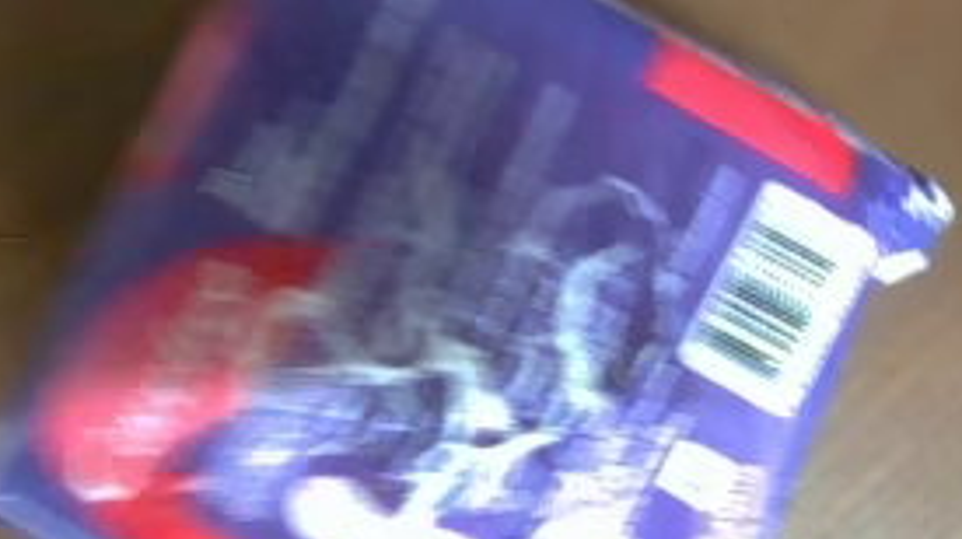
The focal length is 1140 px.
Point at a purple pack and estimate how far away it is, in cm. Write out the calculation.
Position in the image: (411, 428)
Opposite edges: (125, 186), (777, 516)
Size in pixels = sqrt((777 - 125)**2 + (516 - 186)**2) = 731 px
True size ~ 11.3 cm
Distance = focal length * true size / size in pixels = 1140 * 11.3 / 731 = 17.6 cm
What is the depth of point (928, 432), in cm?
23.1
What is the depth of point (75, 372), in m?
0.172
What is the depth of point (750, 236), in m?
0.177
